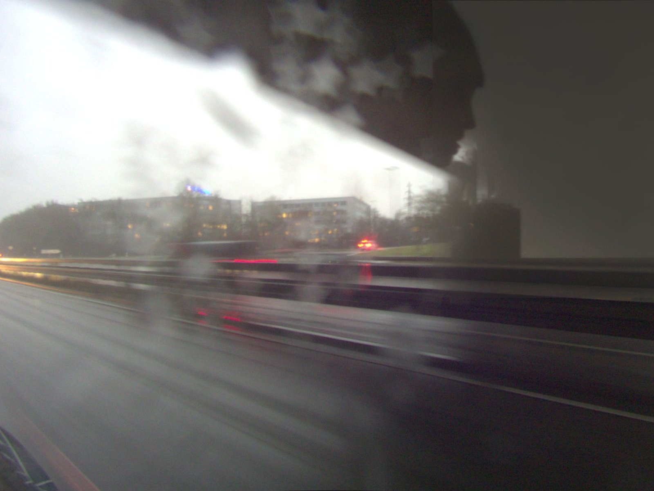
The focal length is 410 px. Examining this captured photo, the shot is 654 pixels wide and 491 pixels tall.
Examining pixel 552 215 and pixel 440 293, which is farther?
pixel 552 215

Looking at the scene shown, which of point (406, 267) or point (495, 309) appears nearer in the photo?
point (495, 309)

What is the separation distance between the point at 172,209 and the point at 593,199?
213 ft

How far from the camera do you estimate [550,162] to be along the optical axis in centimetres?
2113

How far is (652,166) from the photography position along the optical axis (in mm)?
15178

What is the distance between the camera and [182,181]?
257ft

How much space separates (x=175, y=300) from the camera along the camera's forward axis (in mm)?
12602

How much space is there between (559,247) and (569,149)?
12948 millimetres

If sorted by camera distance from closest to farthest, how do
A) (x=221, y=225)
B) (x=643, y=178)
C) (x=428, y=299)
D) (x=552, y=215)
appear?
(x=428, y=299)
(x=643, y=178)
(x=552, y=215)
(x=221, y=225)

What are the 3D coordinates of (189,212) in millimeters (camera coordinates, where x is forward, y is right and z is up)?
(72036, -24194, 5671)

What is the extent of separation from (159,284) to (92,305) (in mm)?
2038

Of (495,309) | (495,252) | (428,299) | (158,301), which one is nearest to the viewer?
(495,309)

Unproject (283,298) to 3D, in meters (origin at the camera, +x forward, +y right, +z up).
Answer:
(8.21, -0.88, -1.03)

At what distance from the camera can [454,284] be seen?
6078 millimetres

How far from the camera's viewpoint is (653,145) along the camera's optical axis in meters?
13.5

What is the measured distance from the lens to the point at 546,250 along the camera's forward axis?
2963cm

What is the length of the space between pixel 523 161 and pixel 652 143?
772 cm

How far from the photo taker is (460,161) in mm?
16579

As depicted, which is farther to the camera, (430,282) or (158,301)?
(158,301)

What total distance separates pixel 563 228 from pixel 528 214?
9.19ft

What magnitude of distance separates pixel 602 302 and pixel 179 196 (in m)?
79.9

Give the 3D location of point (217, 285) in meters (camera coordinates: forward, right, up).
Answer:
(9.88, -2.64, -0.94)

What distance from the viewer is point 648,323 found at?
172 inches
